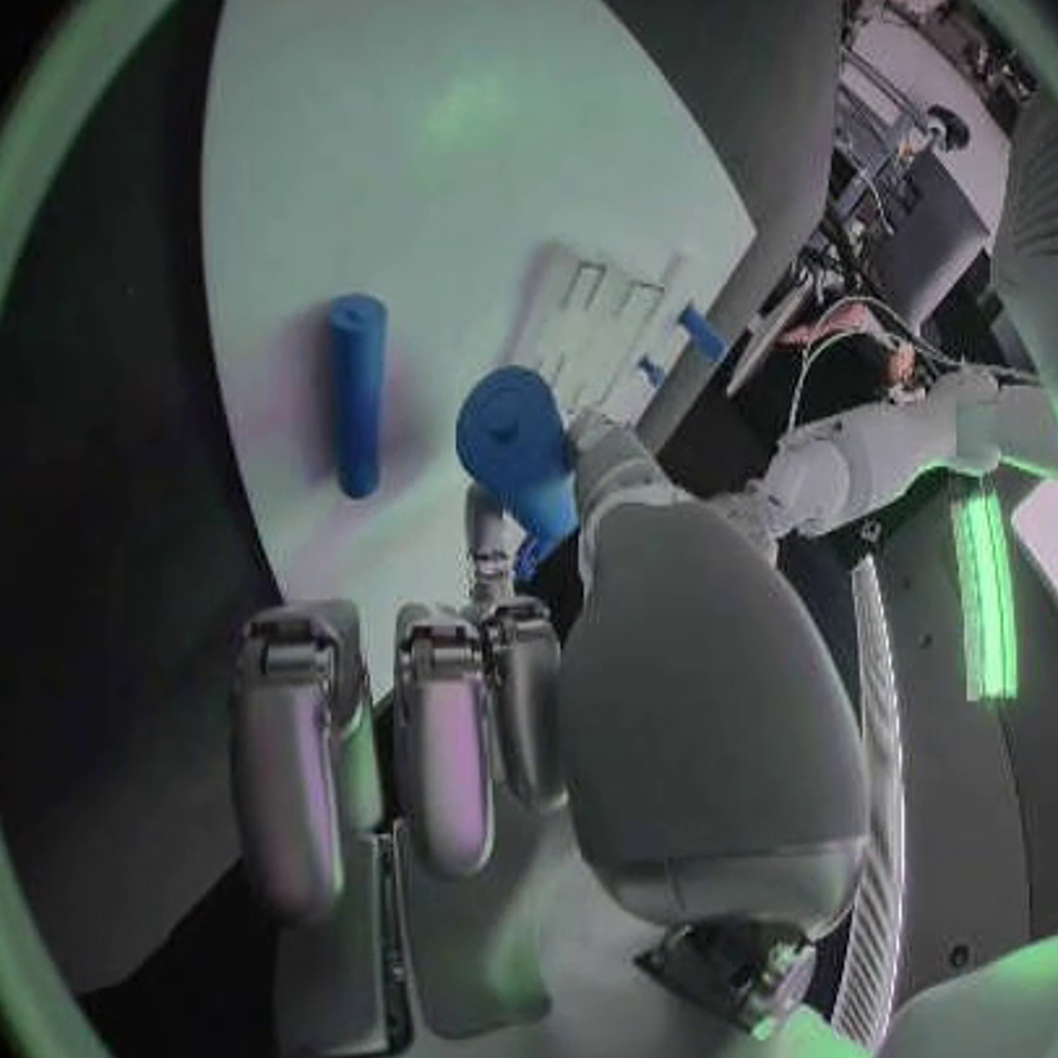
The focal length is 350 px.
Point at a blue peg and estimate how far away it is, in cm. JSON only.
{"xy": [355, 392], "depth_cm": 7.2}
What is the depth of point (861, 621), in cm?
220.1
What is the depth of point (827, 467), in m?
0.360
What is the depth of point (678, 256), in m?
0.185
